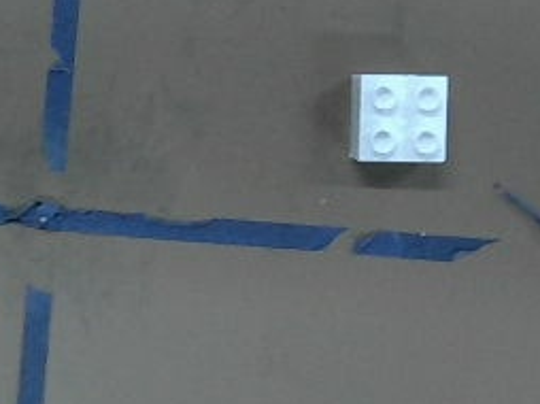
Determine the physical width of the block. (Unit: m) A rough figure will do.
Looks like 0.03 m.
